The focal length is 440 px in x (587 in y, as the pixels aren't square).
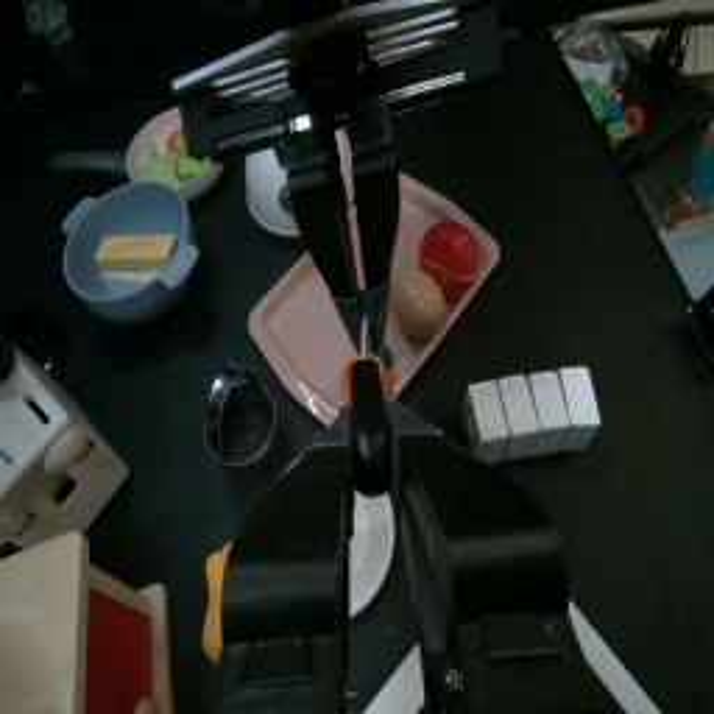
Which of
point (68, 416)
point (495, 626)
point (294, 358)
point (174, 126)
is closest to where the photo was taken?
point (495, 626)

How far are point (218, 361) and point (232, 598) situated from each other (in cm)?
35.9

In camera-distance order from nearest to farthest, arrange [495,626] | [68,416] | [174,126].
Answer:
[495,626] < [68,416] < [174,126]

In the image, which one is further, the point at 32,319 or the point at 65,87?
the point at 65,87

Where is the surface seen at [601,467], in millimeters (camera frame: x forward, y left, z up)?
(347, -194, -64)

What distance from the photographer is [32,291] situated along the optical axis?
0.466m

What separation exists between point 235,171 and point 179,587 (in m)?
0.357

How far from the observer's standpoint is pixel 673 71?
0.961 metres

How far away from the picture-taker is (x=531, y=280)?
16.88 inches

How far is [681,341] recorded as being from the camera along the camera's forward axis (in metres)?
0.390

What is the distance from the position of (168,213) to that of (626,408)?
0.451m

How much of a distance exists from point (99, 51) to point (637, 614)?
850 mm

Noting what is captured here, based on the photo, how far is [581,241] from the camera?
17.54 inches

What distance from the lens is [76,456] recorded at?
0.932 ft

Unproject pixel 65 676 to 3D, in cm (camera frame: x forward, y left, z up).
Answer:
(20.1, 13.6, -11.0)

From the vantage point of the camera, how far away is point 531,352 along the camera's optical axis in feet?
1.295

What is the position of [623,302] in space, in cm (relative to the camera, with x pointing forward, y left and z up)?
(41.1, -25.1, 4.1)

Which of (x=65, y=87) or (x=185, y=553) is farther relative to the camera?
(x=65, y=87)

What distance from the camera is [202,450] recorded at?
14.72 inches

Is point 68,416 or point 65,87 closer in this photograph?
point 68,416

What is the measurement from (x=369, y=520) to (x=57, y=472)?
0.698 feet

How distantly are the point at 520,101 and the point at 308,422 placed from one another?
0.413 metres

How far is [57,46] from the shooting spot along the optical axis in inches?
26.77
